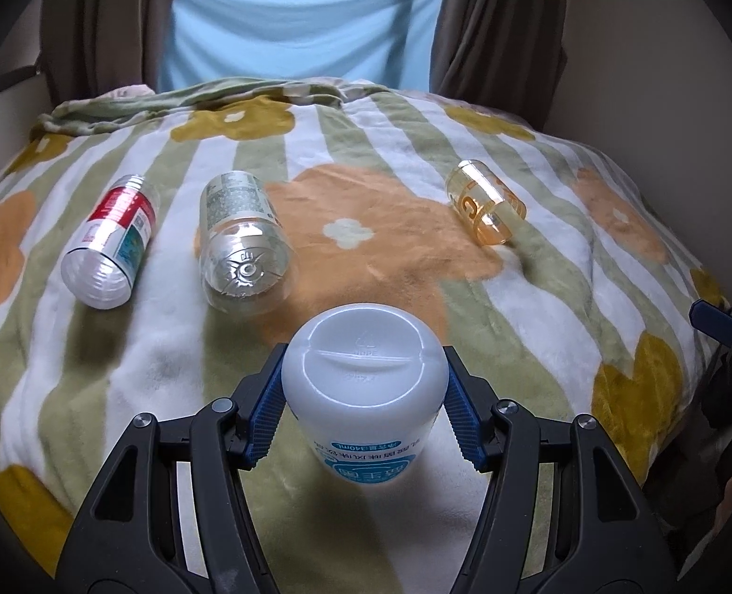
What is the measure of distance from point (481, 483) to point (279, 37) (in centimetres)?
122.8

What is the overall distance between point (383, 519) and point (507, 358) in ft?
0.41

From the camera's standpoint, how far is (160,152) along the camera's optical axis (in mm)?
326

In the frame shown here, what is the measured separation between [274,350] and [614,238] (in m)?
0.52

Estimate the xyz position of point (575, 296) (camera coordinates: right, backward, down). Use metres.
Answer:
(0.193, -0.217, 0.003)

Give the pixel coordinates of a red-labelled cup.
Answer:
(109, 243)

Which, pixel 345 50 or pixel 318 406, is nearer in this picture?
pixel 318 406

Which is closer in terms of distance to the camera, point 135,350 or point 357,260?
point 135,350

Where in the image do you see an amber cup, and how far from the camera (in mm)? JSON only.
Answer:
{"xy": [485, 207], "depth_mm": 245}

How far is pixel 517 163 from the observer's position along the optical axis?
43.3 centimetres

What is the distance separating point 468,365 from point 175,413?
174mm

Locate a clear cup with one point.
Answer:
(243, 251)

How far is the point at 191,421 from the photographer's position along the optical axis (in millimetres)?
70

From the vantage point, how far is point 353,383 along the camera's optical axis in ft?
0.28

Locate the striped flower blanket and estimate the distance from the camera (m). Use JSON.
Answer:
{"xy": [376, 252], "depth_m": 0.236}

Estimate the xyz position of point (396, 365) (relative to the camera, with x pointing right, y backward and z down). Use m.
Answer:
(0.010, -0.091, 0.022)

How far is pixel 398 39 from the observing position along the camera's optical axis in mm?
798

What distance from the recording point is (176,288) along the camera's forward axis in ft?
0.60

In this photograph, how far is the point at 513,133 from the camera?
510 millimetres

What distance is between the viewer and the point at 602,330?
0.21m

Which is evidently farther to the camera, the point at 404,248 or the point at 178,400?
the point at 404,248
